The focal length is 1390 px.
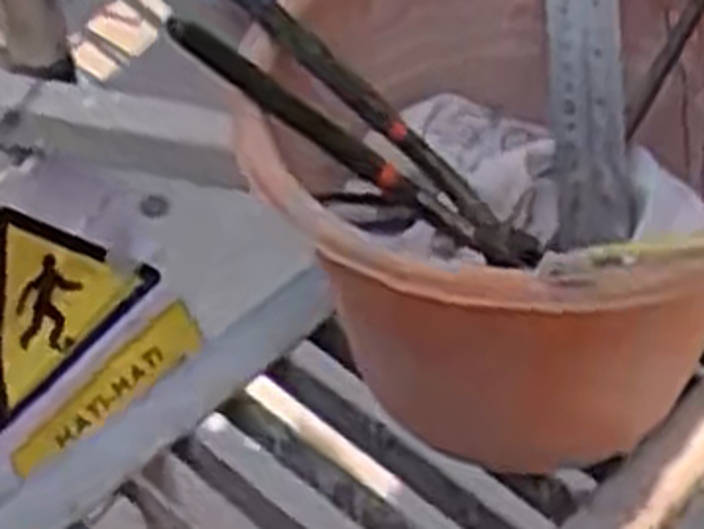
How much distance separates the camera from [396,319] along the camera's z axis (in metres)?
0.705

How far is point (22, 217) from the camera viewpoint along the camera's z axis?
1.058 m

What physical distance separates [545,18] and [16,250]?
1.646ft

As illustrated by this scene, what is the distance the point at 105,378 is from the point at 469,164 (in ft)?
1.925

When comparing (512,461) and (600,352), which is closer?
(600,352)

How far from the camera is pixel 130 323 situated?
3.942ft

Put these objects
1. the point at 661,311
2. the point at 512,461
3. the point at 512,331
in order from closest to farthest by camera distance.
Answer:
the point at 661,311
the point at 512,331
the point at 512,461

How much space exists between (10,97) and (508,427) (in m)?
0.520

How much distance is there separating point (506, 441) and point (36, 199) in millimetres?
507

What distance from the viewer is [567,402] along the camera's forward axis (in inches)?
26.89

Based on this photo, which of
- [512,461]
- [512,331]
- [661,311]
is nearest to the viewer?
[661,311]

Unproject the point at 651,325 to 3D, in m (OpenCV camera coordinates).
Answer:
(0.130, 0.026, 0.592)

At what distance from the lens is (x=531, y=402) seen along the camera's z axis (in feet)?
2.294

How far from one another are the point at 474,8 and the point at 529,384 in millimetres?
225

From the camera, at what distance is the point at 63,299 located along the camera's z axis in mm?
1144

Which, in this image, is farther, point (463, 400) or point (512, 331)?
point (463, 400)

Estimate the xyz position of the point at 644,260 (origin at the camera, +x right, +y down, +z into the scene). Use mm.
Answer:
(119, -2, 559)

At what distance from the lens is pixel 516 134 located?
756 mm

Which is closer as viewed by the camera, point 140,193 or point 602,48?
point 602,48

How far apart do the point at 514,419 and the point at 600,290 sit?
0.562 feet

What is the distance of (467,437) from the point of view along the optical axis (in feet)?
2.497

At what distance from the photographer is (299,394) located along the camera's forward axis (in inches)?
32.12

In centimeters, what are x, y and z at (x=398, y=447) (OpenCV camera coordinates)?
(2.6, 10.2, 77.0)
